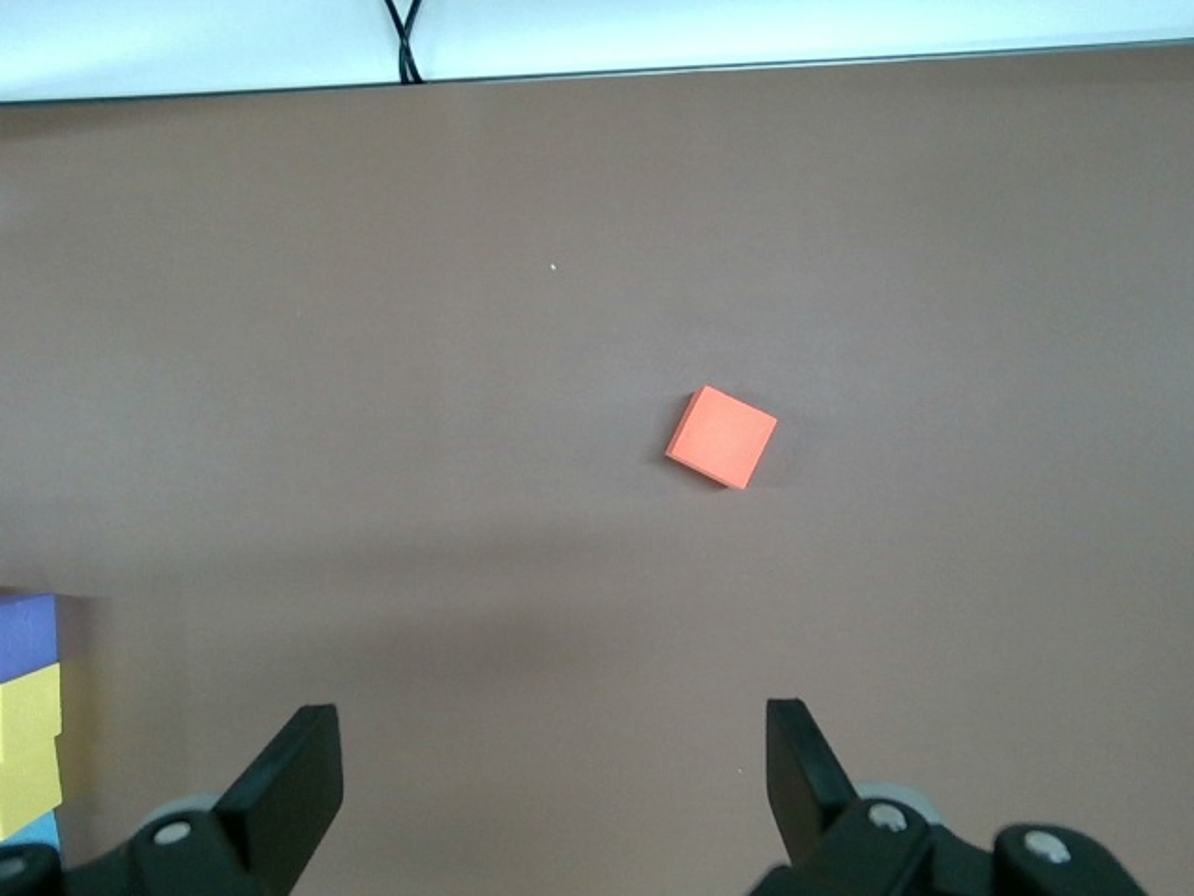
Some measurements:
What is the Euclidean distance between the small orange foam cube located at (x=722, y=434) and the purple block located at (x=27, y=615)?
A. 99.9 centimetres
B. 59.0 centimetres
B. 59.0 centimetres
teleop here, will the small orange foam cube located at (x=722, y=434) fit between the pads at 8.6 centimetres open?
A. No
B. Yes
B. Yes
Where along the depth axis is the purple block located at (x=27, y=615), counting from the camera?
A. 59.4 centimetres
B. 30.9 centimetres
A. 59.4 centimetres
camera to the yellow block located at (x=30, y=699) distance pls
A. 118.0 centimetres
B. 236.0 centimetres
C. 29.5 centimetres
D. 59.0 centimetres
D. 59.0 centimetres
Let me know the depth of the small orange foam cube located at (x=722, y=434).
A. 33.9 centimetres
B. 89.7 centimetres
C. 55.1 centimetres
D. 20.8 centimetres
C. 55.1 centimetres
